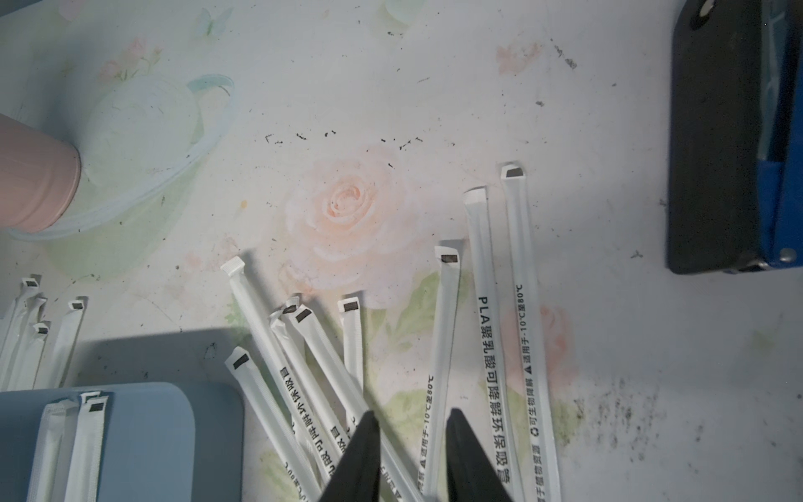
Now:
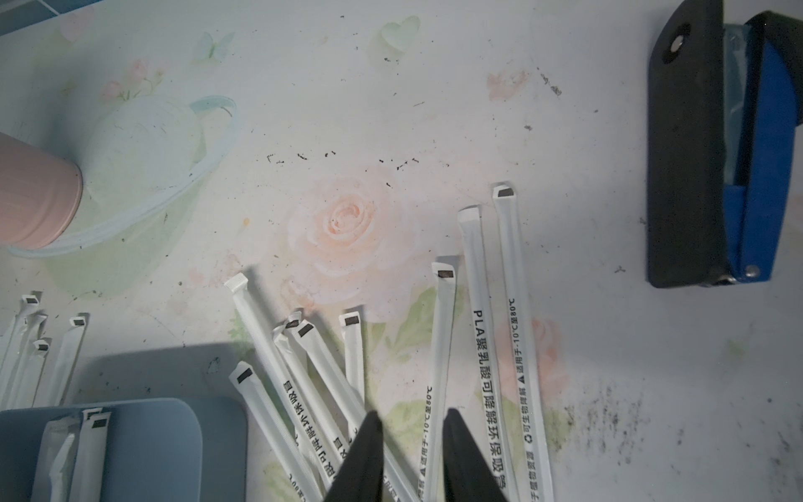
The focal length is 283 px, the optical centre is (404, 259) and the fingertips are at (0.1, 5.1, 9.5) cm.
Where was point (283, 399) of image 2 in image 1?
[280, 386]
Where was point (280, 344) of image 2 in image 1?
[276, 330]
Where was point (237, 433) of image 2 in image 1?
[234, 420]
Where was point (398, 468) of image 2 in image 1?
[397, 459]
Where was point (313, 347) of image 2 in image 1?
[310, 333]
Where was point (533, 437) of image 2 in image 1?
[540, 430]
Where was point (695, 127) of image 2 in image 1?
[726, 98]
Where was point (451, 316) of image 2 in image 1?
[455, 302]
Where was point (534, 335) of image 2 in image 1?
[542, 324]
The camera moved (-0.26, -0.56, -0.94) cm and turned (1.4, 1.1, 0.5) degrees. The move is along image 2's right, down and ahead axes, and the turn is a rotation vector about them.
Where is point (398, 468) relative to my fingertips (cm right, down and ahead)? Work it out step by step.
Same point in image 1: (397, 459)
Lens distortion: small
With the camera's turn undone = (397, 459) rotated by (-1.4, -1.1, -0.5) degrees = (393, 470)
Parallax in x = 393 − 398 = -5 px, too small to triangulate
Depth by eye ≈ 16.7 cm
Right of the camera ≈ -0.4 cm
Down from the camera ≈ 11.5 cm
From the fingertips = (right, down, depth) − fingertips = (-0.4, 11.5, 16.7) − (0.1, 5.1, 9.5) = (-0.5, 6.4, 7.2) cm
Is that point where the fingertips would close? no
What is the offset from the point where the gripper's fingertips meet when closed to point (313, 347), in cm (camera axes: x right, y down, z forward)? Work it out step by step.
Same point in image 1: (310, 333)
Lens distortion: small
With the camera's turn undone = (310, 333) rotated by (-1.4, -1.1, -0.5) degrees = (304, 342)
Parallax in x = 304 − 313 = -9 px, too small to triangulate
Depth by eye ≈ 19.3 cm
Right of the camera ≈ -6.3 cm
Down from the camera ≈ 5.6 cm
From the fingertips = (right, down, depth) − fingertips = (-6.3, 5.6, 19.3) − (0.1, 5.1, 9.5) = (-6.4, 0.5, 9.8) cm
Is that point where the fingertips would close? no
